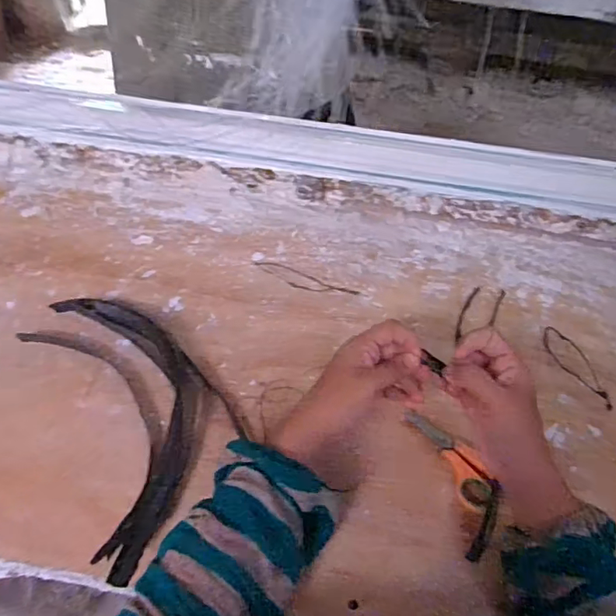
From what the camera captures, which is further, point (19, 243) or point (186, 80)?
point (186, 80)

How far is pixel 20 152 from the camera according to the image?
76.3 cm

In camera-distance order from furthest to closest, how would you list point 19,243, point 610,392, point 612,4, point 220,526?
1. point 612,4
2. point 19,243
3. point 610,392
4. point 220,526

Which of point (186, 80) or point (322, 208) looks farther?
point (186, 80)

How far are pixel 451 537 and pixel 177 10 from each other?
0.70 meters

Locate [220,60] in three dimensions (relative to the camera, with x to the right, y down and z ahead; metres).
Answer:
(-0.116, -0.333, 0.770)

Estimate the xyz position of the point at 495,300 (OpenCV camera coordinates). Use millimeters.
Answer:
(212, -7, 595)

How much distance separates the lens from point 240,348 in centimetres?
56.8

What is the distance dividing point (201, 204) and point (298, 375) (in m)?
0.28

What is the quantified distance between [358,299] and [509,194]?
0.23 metres

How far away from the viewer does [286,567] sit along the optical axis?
0.39 meters

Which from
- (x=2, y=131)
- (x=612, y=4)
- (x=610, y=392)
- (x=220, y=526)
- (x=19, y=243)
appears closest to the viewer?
(x=220, y=526)

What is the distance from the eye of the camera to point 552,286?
0.61 m

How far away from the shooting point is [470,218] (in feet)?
2.19

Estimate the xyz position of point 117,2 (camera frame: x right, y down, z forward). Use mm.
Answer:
(-252, -404, 775)

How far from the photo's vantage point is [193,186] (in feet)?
2.34

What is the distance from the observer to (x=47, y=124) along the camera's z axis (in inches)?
30.05

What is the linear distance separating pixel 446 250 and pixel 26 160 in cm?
56.7

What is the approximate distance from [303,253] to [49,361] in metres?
0.30

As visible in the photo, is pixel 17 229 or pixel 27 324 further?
pixel 17 229

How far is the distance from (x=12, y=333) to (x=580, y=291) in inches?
24.66

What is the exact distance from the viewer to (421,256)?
2.099 feet

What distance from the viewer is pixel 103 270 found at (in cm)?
63.9
